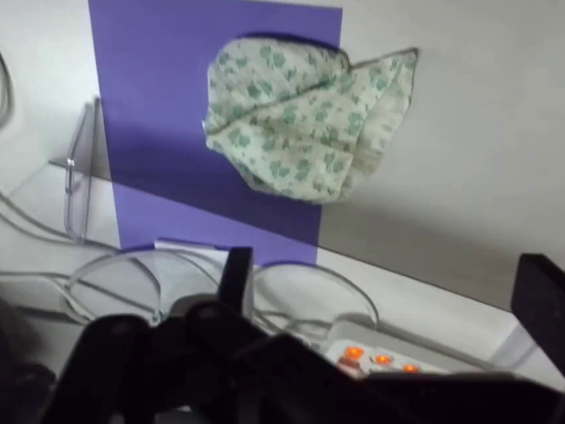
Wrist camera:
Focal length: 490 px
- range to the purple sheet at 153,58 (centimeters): 52.3
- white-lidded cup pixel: not in this picture
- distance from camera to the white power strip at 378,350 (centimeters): 64.2
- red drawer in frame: 0
